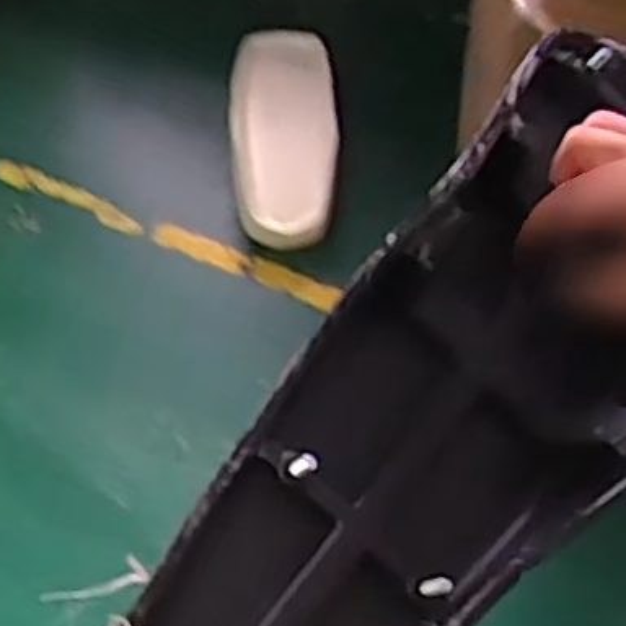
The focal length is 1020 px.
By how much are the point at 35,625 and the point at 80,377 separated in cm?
38.7

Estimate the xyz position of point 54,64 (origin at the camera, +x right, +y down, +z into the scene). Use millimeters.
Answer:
(-492, -470, 1947)

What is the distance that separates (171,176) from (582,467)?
1741mm

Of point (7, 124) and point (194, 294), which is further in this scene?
point (7, 124)

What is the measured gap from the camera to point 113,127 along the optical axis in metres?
2.07

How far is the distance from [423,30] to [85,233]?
721mm

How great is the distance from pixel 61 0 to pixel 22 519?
953mm

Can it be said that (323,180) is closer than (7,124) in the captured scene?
Yes

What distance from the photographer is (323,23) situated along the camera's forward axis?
1.98 meters

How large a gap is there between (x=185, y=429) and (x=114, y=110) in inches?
32.33

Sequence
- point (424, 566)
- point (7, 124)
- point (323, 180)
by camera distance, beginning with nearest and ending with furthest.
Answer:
point (424, 566), point (323, 180), point (7, 124)

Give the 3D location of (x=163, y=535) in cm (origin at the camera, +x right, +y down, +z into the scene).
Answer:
(-22.1, 33.0, 148.4)

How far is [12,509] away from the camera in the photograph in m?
1.48

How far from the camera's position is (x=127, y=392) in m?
1.55

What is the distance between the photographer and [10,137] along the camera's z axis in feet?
6.50

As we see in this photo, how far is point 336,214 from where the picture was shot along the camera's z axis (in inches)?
65.78

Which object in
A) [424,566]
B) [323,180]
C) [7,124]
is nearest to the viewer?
[424,566]

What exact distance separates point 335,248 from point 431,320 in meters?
1.17

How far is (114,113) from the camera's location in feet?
6.74

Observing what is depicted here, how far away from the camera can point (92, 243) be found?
169.9cm

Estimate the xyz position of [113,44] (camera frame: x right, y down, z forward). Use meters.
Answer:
(-0.381, -0.507, 1.959)

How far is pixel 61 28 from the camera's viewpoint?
1906mm

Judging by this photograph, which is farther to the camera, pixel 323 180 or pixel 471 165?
pixel 323 180
